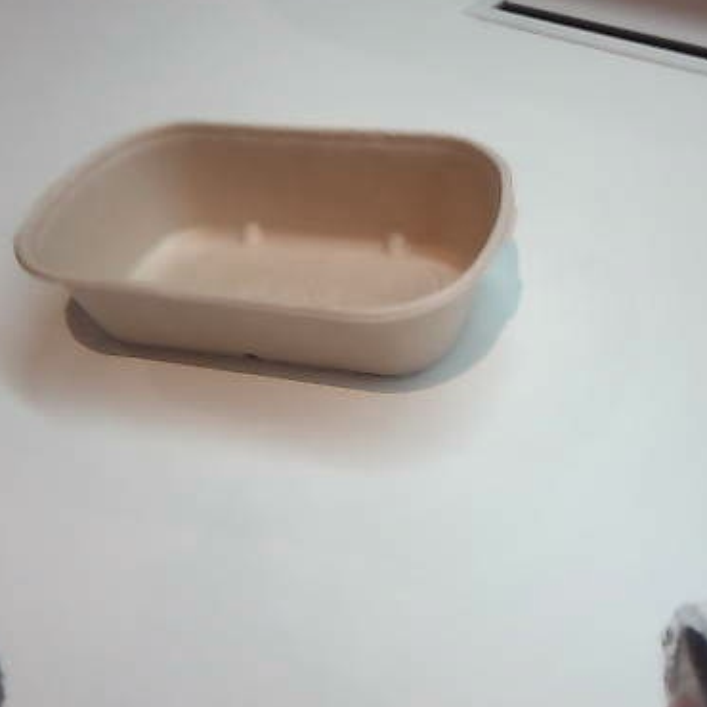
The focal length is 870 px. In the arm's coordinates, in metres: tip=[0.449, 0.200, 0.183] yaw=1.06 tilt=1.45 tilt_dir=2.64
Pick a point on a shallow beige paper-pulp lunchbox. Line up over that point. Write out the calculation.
Shallow beige paper-pulp lunchbox: at (278, 243)
Where the gripper would land: below the picture
Offset right in the picture ~ -0.074 m
Offset up in the picture ~ 0.278 m
Picture right, in the arm's axes = (cos(yaw), sin(yaw)) = (cos(1.06), sin(1.06)) = (0.489, 0.872)
Picture up, in the arm's axes = (-sin(yaw), cos(yaw)) = (-0.872, 0.489)
Move = offset right * picture right + offset up * picture up = -0.074 * (0.489, 0.872) + 0.278 * (-0.872, 0.489) = (-0.279, 0.071) m
New position = tip + move = (0.449, 0.200) + (-0.279, 0.071) = (0.170, 0.271) m
Distance to move = sqrt((-0.279)**2 + 0.071**2) = 0.288 m
Lined up to begin with (within 0.02 m)? 0.288 >= 0.02, so no
